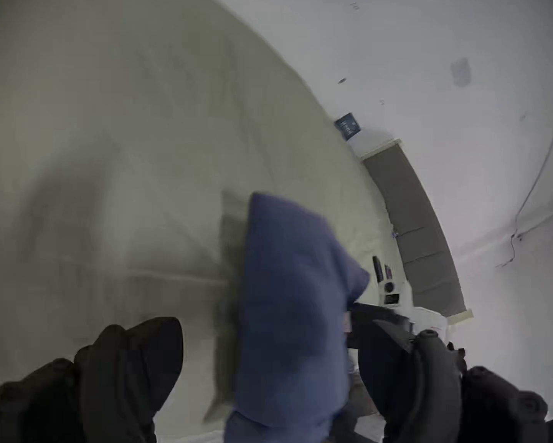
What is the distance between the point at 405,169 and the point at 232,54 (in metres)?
1.242

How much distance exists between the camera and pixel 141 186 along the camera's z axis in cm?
12.1

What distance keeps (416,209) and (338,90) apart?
799mm

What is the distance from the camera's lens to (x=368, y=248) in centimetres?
60.1

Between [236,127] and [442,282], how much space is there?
112.3cm

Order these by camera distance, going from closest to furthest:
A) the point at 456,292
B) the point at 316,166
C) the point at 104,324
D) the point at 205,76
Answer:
the point at 104,324 < the point at 205,76 < the point at 316,166 < the point at 456,292

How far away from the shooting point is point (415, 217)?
1.050 metres

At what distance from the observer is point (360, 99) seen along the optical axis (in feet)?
3.623

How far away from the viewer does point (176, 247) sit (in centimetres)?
12.9

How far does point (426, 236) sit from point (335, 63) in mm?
1018

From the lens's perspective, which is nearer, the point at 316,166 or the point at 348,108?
the point at 316,166

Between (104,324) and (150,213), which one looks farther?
(150,213)

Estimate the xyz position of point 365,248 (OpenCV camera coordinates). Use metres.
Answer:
(0.244, 0.072, 0.566)

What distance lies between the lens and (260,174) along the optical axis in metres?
0.248

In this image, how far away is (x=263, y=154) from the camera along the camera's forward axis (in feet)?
0.895

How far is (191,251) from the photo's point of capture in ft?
0.449

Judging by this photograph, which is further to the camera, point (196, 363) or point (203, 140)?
point (203, 140)

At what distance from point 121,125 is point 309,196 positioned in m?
0.283

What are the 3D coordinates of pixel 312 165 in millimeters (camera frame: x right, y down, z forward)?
(71, -111, 423)

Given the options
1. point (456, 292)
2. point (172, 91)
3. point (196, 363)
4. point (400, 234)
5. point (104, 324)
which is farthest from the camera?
point (400, 234)

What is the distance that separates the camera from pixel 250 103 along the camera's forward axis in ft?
0.991

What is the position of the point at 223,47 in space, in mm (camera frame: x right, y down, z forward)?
(-97, -327, 315)

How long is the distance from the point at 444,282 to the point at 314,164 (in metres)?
0.939
